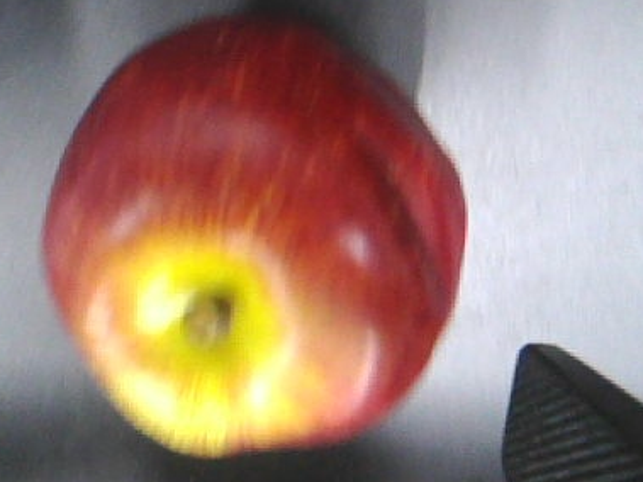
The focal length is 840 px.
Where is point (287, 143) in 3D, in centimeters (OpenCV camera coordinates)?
(-0.5, -1.4, 12.2)

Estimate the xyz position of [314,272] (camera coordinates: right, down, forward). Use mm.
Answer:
(-1, 5, 123)

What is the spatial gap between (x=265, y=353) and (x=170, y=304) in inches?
0.64

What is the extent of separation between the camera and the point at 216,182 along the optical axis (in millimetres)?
121

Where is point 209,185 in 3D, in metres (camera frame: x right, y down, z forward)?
(-0.016, -0.008, 0.121)

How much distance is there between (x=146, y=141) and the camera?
0.124 metres

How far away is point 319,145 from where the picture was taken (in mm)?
123

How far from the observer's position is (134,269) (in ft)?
0.412

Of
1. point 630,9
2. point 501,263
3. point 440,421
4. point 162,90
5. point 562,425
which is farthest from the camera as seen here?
point 440,421

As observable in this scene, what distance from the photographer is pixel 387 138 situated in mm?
130

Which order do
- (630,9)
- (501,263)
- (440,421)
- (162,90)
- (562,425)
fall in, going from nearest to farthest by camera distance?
(562,425) → (162,90) → (630,9) → (501,263) → (440,421)

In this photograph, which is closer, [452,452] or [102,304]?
[102,304]

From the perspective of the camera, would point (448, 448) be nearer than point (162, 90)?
No

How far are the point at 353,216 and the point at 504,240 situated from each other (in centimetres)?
9.7

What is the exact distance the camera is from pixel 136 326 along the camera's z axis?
0.429 ft

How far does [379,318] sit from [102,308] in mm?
43

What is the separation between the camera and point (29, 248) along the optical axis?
0.217m

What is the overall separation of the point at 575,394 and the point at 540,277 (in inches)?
4.42

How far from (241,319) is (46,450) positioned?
0.149 metres

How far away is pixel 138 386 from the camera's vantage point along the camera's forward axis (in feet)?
0.452

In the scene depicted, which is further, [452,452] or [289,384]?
[452,452]

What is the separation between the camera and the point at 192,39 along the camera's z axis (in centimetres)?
13.7
